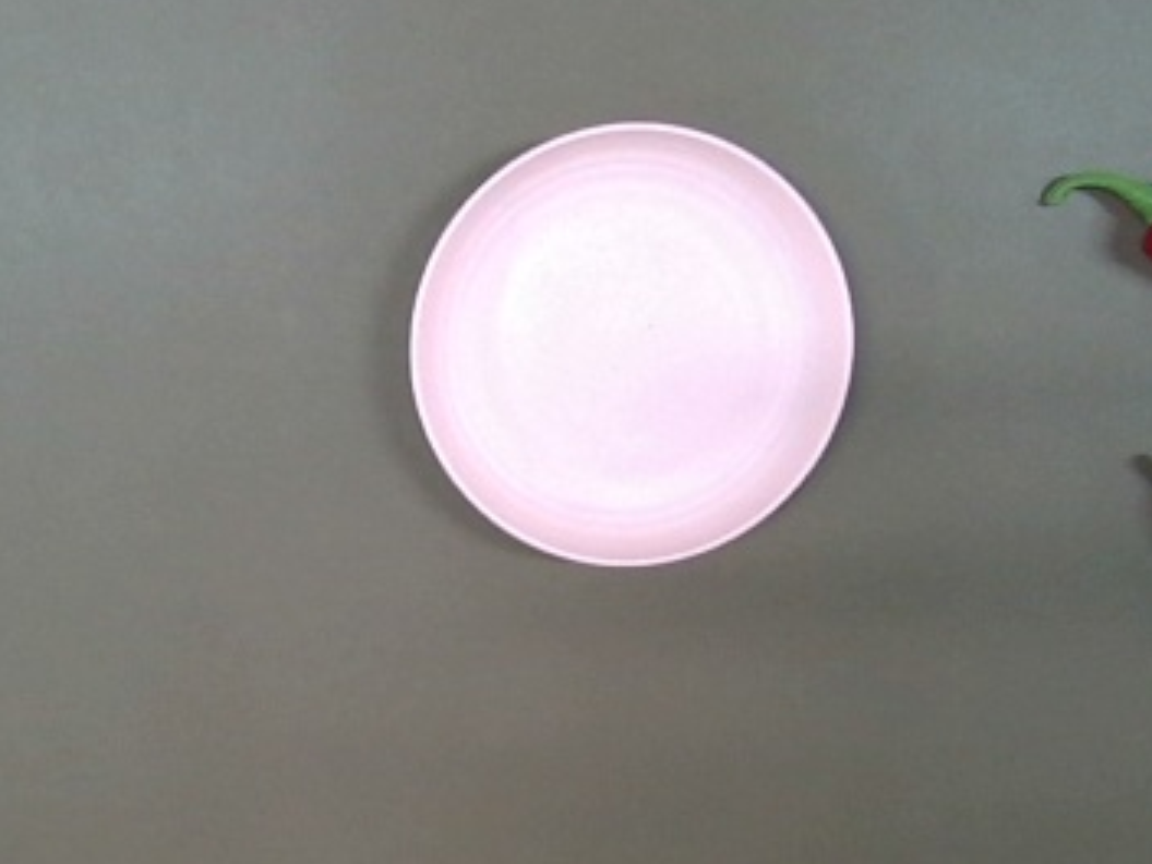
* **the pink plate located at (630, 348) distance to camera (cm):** 58.9
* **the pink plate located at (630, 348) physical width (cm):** 19.9
